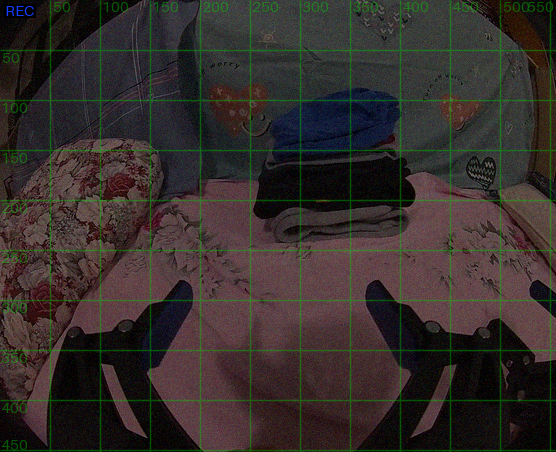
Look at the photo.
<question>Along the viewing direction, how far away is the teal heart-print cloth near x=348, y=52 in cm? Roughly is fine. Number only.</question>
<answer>35</answer>
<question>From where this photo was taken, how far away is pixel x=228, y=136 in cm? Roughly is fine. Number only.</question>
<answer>51</answer>
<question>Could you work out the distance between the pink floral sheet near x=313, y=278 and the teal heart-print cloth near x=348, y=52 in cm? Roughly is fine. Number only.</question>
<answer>47</answer>
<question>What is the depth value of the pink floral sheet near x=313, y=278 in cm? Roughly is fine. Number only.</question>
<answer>28</answer>
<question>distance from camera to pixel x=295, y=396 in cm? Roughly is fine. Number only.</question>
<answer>15</answer>
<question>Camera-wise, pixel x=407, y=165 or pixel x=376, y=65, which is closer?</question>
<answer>pixel x=376, y=65</answer>
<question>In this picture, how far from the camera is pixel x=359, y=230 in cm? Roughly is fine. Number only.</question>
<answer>33</answer>
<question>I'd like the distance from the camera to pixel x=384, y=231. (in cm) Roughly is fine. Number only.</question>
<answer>33</answer>
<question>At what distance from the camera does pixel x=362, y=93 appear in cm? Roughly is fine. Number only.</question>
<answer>32</answer>
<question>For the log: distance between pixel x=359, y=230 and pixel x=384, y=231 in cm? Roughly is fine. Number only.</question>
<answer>5</answer>
